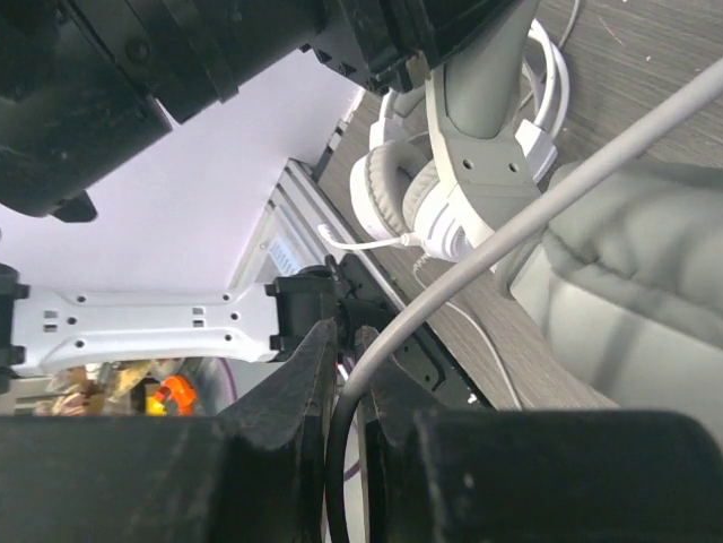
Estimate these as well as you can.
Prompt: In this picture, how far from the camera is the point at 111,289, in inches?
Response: 28.1 in.

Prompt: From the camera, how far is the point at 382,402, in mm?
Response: 85 mm.

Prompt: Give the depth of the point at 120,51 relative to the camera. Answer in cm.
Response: 11.9 cm.

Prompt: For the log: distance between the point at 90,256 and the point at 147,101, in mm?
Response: 622 mm.

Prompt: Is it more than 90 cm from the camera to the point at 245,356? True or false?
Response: False.

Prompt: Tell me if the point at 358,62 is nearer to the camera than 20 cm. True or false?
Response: True.

